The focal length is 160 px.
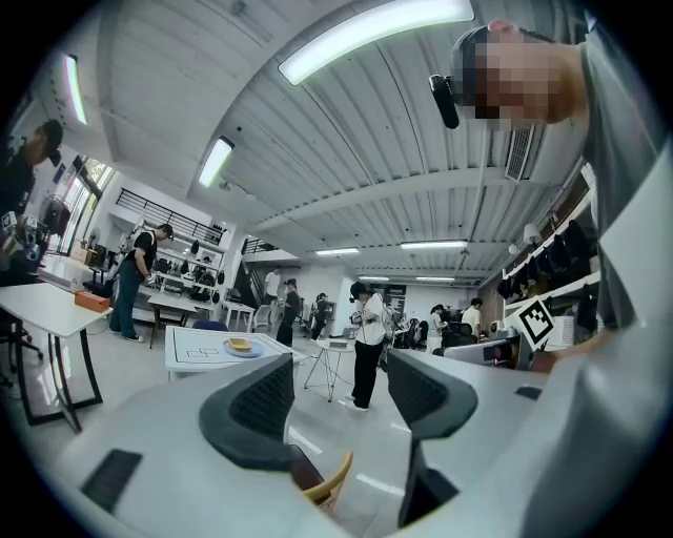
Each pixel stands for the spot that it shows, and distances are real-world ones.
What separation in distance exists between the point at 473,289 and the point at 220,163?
687.8 centimetres

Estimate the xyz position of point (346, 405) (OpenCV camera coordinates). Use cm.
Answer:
(9.2, 152.9, 152.6)

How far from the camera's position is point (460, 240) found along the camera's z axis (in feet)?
7.456

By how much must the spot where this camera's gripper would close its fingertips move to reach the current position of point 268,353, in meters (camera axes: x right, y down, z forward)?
(-0.445, 0.454, 0.781)

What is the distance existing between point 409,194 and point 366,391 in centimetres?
264.2

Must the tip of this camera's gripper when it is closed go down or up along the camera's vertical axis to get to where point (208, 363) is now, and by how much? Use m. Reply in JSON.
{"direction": "down", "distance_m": 0.352}

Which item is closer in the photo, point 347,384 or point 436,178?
point 436,178

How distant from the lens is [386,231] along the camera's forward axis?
3243 millimetres

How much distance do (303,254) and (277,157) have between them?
3.007 metres

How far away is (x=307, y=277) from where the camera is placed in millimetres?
5104

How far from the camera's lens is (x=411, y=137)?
126.8cm

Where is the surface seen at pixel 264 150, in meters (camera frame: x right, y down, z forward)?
(-0.972, -1.609, 1.681)

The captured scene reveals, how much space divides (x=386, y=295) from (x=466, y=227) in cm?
315.7

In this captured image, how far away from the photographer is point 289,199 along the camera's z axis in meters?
2.712

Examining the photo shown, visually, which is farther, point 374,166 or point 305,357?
point 374,166

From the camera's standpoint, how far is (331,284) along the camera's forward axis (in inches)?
190.66

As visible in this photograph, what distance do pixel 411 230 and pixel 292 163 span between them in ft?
8.068

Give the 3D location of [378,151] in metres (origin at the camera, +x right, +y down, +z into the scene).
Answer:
(0.454, -1.392, 1.542)

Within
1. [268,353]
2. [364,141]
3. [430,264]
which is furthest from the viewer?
[430,264]

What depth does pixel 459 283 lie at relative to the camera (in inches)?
179.26

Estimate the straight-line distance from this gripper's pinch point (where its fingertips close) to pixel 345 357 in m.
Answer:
3.758

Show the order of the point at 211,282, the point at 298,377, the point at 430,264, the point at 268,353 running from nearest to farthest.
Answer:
the point at 268,353 < the point at 298,377 < the point at 211,282 < the point at 430,264

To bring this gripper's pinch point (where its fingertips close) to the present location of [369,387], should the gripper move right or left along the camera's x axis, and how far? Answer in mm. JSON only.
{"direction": "right", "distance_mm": 335}

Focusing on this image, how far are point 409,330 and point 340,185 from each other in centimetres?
430.5

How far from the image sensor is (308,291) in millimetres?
4953

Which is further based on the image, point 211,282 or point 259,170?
point 211,282

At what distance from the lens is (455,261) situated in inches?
150.97
